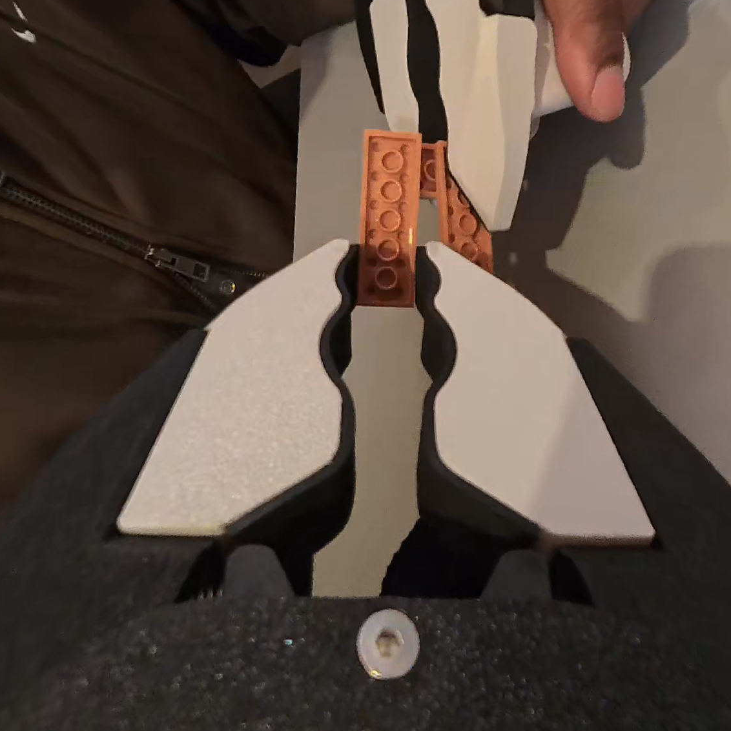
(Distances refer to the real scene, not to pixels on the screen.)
measured distance point (69,589) to point (293,90): 375 mm
sensor-to-point (97,645) distance: 60 mm
estimated depth of point (24,176): 232 mm
camera range to point (594,555): 66 mm
